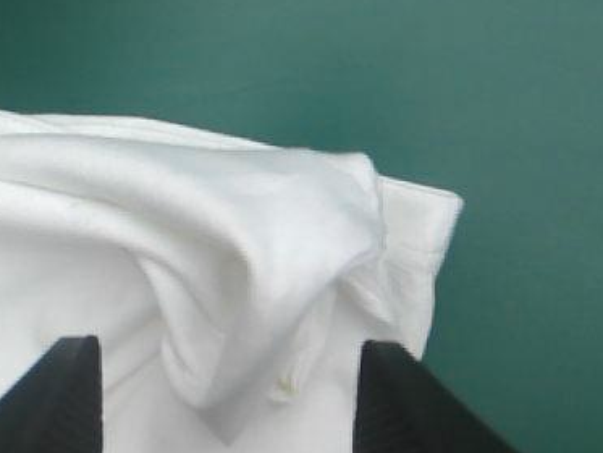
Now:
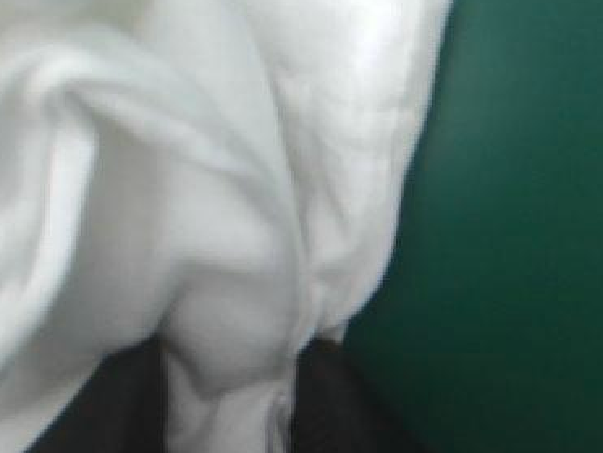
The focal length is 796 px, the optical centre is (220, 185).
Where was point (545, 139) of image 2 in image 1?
[489, 291]
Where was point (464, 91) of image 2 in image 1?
[456, 265]
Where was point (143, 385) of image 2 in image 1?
on the gripper
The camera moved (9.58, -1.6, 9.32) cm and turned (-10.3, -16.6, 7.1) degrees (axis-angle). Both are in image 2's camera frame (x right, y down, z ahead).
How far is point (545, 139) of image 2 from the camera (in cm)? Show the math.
Match in image 1: (489, 291)
Lens distortion: small
With the camera's turn undone = (489, 291) rotated by (10.3, 16.6, -7.1) degrees = (785, 97)
Disparity in x = 785 - 545 = 240 px
Pixels from centre = 785 - 220 = 565 px
Depth = (focal length × move right - pixels from centre × move ahead) / disparity = (796 × 9.58 - 565 × 9.32) / 240 = (7625.68 - 5265.8) / 240 = 2359.88 / 240 = 9.8 cm
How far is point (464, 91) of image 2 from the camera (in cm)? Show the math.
Match in image 1: (456, 265)
Lens distortion: small
With the camera's turn undone = (456, 265) rotated by (10.3, 16.6, -7.1) degrees = (740, 72)
Disparity in x = 740 - 464 = 276 px
Pixels from centre = 740 - 220 = 520 px
Depth = (focal length × move right - pixels from centre × move ahead) / disparity = (796 × 9.58 - 520 × 9.32) / 276 = (7625.68 - 4846.4) / 276 = 2779.28 / 276 = 10.1 cm
